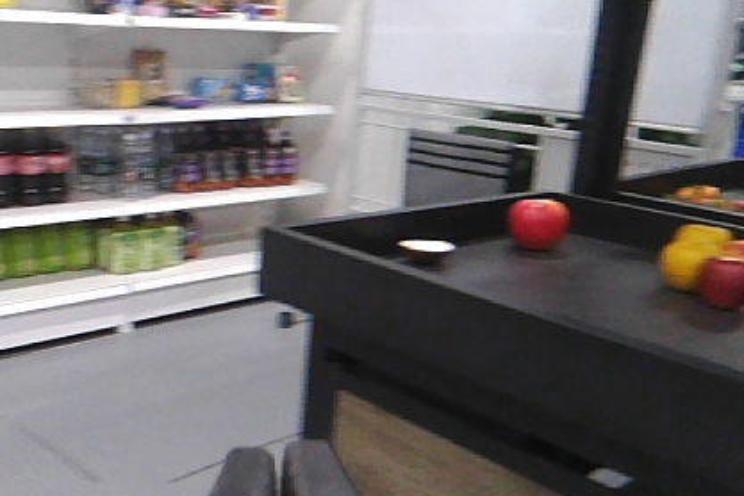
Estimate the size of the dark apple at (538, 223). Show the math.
True size ≈ 9.8 cm
Endpoints: (509, 223), (570, 223)
Apparent size = 570 - 509 = 61 px
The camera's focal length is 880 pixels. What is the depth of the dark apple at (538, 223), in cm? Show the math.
Distance from the camera = focal length · true size / apparent size = 880 · 9.8 / 61 = 141.4 cm
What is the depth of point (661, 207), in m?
1.62
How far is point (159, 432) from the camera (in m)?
2.26
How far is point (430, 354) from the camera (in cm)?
103.0
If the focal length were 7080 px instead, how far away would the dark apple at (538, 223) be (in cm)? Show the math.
Distance from the camera = focal length · true size / apparent size = 7080 · 9.8 / 61 = 1137.4 cm
